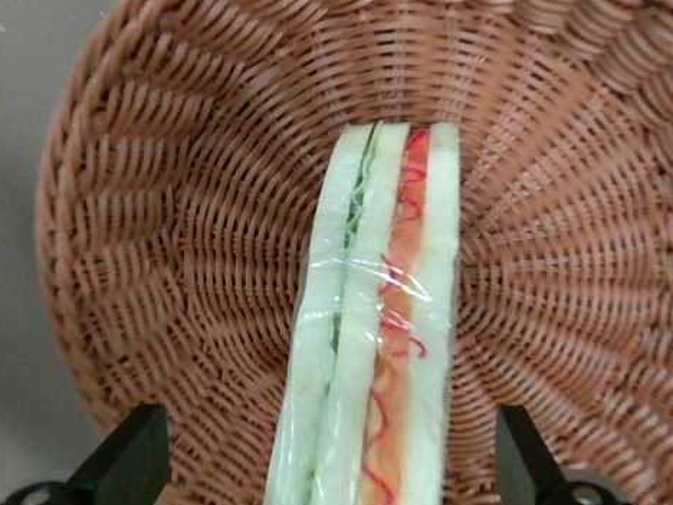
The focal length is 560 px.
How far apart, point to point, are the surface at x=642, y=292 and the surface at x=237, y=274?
~180 mm

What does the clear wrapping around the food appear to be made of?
Thin transparent plastic

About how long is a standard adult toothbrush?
A standard adult toothbrush is roughly 19 centimetres long.

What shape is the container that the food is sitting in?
It is round with a curved rim.

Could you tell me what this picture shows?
A plastic-wrapped sandwich with green and orange-red fillings lies in a brown woven basket, with two dark gripper fingers at the bottom of the view.

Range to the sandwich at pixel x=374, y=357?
~170 mm

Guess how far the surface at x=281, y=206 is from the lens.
~247 mm

